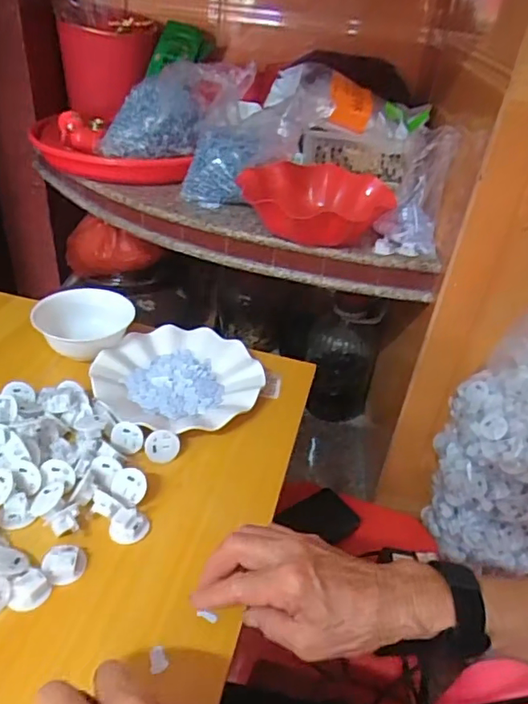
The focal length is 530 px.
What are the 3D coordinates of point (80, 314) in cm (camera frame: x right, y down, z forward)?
(-23.0, -4.7, 66.5)

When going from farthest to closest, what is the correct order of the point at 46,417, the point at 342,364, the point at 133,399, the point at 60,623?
the point at 342,364 > the point at 133,399 > the point at 46,417 > the point at 60,623

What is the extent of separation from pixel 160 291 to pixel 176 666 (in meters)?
0.912

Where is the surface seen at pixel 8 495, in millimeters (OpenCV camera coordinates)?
(-217, 122, 451)

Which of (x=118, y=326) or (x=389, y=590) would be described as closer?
(x=389, y=590)

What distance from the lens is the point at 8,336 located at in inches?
26.87

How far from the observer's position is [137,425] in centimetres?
52.1

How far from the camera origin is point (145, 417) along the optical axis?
0.555 m

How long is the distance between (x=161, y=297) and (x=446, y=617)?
0.975 metres

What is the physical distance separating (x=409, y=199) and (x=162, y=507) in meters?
0.577

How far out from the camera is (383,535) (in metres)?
0.759

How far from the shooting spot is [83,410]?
0.536 meters

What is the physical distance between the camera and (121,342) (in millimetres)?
637

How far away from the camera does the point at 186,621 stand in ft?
1.317

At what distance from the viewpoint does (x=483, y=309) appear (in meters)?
0.735

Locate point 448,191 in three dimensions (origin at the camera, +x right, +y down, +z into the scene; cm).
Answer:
(27.1, -23.6, 77.7)

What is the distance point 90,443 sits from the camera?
1.672ft

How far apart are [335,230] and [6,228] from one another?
0.938m

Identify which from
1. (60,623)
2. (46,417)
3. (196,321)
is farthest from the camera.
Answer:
(196,321)

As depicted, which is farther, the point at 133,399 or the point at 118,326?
the point at 118,326

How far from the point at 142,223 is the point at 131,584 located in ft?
1.970

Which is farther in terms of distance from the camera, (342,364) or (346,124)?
(342,364)

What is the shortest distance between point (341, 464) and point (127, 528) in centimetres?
74.4
